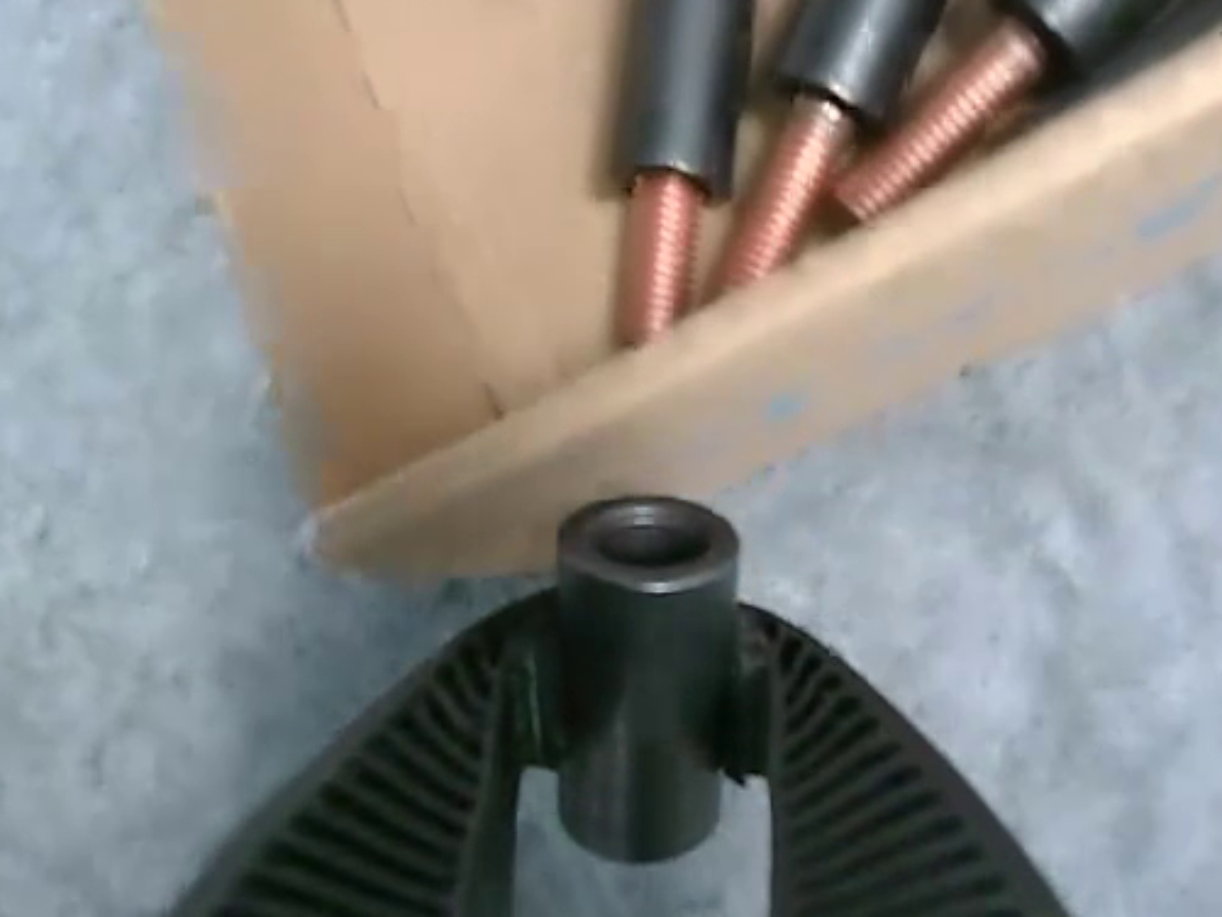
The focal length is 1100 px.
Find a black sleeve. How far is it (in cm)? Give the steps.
Position in the image: (637, 667)
Opposite edges: (651, 498), (651, 862)
Size in pixels = 862 - 498 = 364 px
True size ≈ 3.9 cm
Distance = focal length * true size / size in pixels = 1100 * 3.9 / 364 = 11.8 cm
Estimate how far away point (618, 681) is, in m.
0.109
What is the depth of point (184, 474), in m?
0.184
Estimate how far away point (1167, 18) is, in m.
0.134
